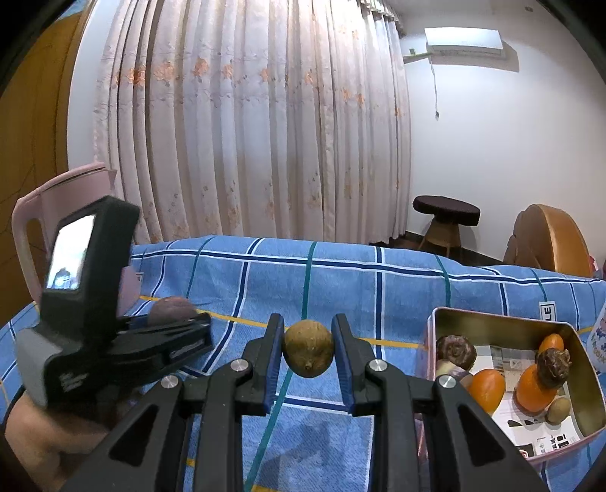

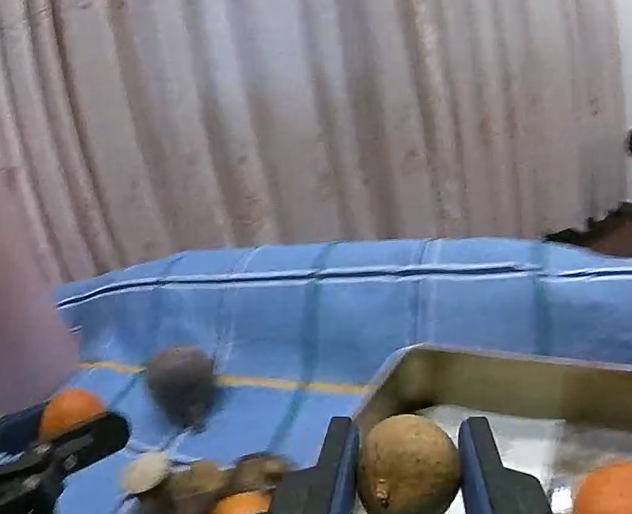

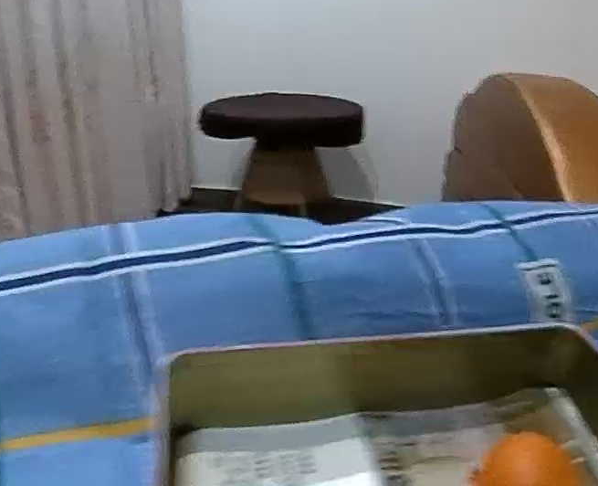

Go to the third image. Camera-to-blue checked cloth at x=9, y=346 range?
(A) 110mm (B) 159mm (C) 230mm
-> (C) 230mm
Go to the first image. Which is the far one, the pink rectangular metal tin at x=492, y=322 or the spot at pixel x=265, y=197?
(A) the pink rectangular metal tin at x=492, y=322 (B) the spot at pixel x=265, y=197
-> (B) the spot at pixel x=265, y=197
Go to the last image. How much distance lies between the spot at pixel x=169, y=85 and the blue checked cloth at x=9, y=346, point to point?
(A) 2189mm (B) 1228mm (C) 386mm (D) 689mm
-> (A) 2189mm
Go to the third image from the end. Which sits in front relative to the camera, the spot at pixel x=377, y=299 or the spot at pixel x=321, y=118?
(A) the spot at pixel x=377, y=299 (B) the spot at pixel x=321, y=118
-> (A) the spot at pixel x=377, y=299
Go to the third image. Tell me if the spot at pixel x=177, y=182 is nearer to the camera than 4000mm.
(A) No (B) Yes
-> (B) Yes
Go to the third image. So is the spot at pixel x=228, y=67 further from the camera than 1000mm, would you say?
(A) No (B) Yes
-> (B) Yes
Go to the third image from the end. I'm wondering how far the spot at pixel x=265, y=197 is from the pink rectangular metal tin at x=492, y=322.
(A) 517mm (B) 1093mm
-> (B) 1093mm
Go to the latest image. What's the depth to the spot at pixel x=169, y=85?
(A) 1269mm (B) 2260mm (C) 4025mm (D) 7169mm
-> (B) 2260mm
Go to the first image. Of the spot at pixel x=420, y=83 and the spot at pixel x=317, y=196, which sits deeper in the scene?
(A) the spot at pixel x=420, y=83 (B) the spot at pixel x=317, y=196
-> (A) the spot at pixel x=420, y=83
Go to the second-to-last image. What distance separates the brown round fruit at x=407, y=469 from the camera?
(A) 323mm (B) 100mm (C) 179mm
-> (B) 100mm
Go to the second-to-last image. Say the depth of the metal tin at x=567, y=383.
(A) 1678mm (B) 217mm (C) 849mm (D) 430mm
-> (B) 217mm
